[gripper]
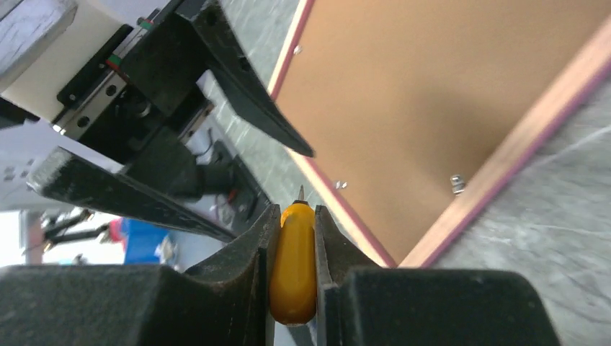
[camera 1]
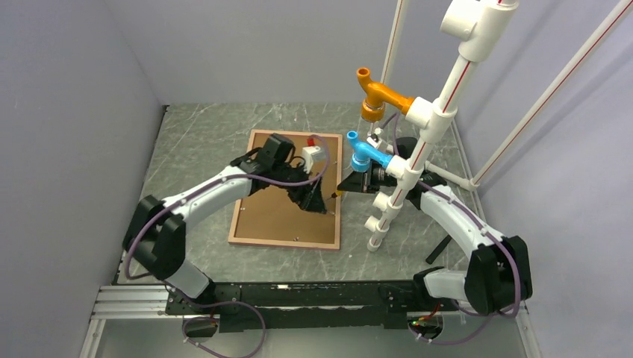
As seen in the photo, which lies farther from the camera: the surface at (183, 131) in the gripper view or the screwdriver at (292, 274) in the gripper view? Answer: the surface at (183, 131) in the gripper view
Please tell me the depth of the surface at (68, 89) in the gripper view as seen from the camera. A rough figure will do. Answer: 15cm
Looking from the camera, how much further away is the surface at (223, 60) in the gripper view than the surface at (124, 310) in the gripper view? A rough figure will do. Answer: 15cm
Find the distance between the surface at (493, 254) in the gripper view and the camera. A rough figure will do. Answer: 25cm
